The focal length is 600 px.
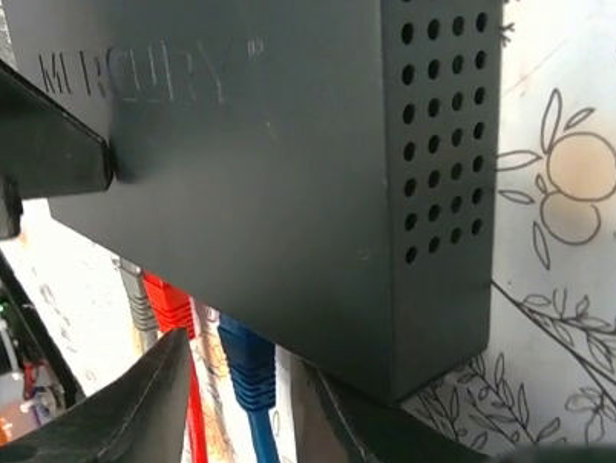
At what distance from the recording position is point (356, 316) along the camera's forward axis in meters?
0.095

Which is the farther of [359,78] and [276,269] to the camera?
[276,269]

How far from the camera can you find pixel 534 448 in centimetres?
3.5

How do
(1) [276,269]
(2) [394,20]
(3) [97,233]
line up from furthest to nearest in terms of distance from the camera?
(3) [97,233] → (1) [276,269] → (2) [394,20]

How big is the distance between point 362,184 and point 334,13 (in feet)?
0.075

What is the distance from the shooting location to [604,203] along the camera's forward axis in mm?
86

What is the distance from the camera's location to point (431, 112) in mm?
86

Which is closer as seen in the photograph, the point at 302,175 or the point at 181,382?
the point at 302,175

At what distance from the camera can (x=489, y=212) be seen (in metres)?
0.098

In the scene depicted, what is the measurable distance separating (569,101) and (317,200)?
3.7cm

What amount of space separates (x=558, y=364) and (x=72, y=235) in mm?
234

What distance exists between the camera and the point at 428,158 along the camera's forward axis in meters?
0.086

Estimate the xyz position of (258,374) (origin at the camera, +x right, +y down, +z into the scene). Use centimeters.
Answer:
(-1.2, 3.5, 14.5)

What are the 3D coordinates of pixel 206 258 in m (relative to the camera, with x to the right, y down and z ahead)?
(-0.022, 0.006, 0.127)

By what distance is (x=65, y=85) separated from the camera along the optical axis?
159 millimetres

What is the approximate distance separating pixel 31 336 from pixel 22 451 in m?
0.387

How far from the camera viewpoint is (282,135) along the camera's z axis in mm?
96

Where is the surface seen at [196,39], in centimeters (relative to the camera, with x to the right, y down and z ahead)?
(-2.0, -3.4, 10.5)

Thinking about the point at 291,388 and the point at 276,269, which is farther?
the point at 291,388

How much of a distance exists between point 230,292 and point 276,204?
0.096 feet

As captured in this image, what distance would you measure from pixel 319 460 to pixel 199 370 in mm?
122

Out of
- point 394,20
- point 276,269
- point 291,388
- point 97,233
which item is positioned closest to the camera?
point 394,20

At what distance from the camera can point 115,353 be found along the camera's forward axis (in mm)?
278
